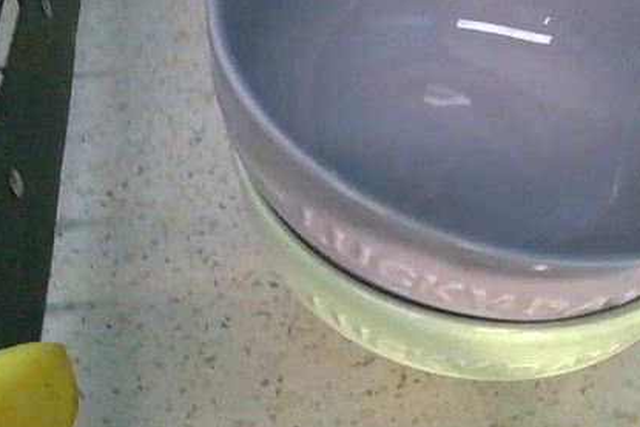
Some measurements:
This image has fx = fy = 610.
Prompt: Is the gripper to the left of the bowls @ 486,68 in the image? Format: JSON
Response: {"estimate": true}

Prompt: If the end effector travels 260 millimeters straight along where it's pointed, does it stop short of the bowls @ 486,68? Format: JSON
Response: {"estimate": false}

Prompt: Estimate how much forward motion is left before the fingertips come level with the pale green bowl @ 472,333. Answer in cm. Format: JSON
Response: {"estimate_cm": 3.6}

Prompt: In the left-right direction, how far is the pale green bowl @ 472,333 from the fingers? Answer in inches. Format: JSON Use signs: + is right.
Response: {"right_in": 0.9}

